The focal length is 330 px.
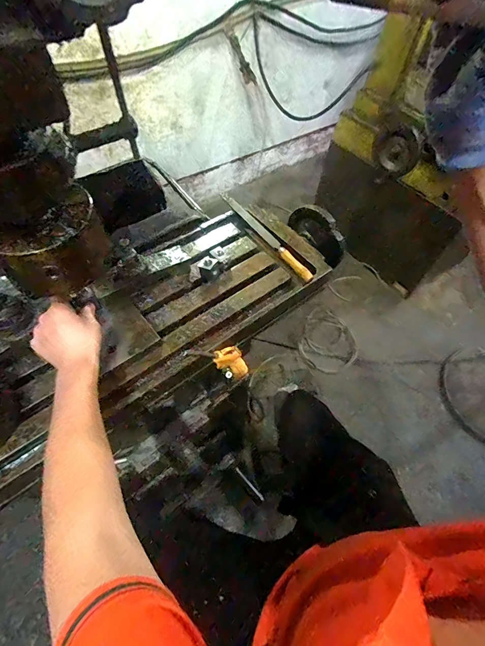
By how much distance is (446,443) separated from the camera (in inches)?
53.12

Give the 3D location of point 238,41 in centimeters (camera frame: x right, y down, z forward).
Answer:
(-1.9, -123.9, 143.6)

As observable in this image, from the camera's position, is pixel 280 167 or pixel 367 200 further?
pixel 280 167

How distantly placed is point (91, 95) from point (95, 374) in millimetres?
1386

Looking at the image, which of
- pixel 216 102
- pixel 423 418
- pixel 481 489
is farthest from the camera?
pixel 216 102

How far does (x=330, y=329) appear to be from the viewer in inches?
61.28

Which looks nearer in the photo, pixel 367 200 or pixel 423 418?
pixel 423 418

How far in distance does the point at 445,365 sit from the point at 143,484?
4.811ft

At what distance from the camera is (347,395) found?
142.1 cm

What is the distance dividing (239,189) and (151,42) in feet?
3.093

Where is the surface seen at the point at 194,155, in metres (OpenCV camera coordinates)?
(-0.264, -0.930, 1.815)

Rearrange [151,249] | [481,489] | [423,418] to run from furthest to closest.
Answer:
[423,418], [481,489], [151,249]

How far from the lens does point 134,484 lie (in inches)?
22.21

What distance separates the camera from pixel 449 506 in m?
1.178

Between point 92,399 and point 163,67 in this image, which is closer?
point 92,399

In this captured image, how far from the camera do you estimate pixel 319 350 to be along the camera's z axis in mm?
1508

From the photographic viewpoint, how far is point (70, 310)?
42.1 centimetres

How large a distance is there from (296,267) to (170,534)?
1.665 feet

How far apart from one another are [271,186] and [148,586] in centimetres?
236.9

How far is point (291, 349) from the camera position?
58.62 inches

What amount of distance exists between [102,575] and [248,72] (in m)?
1.888

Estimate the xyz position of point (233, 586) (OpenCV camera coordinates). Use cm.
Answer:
(-1.5, 43.2, 53.5)

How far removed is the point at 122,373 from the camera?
0.473 m
